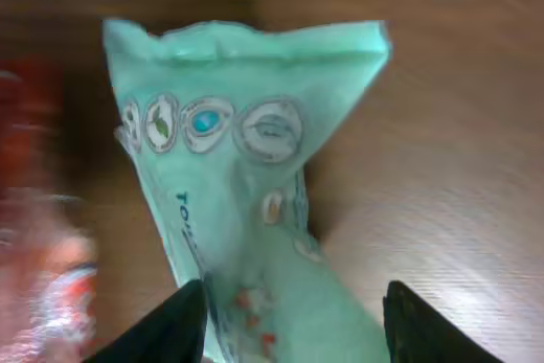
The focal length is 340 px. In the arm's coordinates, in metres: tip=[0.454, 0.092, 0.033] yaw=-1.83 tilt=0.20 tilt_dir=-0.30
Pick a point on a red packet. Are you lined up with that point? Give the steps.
Red packet: pixel (25, 196)
Going straight down, the gripper lands at: (293, 238)
Offset right in the image ≈ -0.083 m
Offset up in the image ≈ 0.025 m
Image right, in the arm's axes = (cos(yaw), sin(yaw)) = (cos(-1.83), sin(-1.83)) = (-0.256, -0.967)
Image up, in the arm's axes = (-sin(yaw), cos(yaw)) = (0.967, -0.256)
Move = offset right · image right + offset up · image up = -0.083 · (-0.256, -0.967) + 0.025 · (0.967, -0.256) = (0.045, 0.074) m
New position = tip + move = (0.454, 0.092) + (0.045, 0.074) = (0.499, 0.166) m
Distance to move = √(0.045² + 0.074²) = 0.087 m
Lined up (within 0.02 m)? 0.087 ≥ 0.02, so no
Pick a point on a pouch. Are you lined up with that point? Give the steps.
Pouch: pixel (245, 165)
Going straight down, the gripper lands at: (293, 238)
Offset right in the image ≈ -0.014 m
Offset up in the image ≈ 0.036 m
Image right, in the arm's axes = (cos(yaw), sin(yaw)) = (cos(-1.83), sin(-1.83)) = (-0.256, -0.967)
Image up, in the arm's axes = (-sin(yaw), cos(yaw)) = (0.967, -0.256)
Move = offset right · image right + offset up · image up = -0.014 · (-0.256, -0.967) + 0.036 · (0.967, -0.256) = (0.038, 0.004) m
New position = tip + move = (0.454, 0.092) + (0.038, 0.004) = (0.492, 0.096) m
Distance to move = √(0.038² + 0.004²) = 0.038 m
Lined up (within 0.02 m)? 0.038 ≥ 0.02, so no
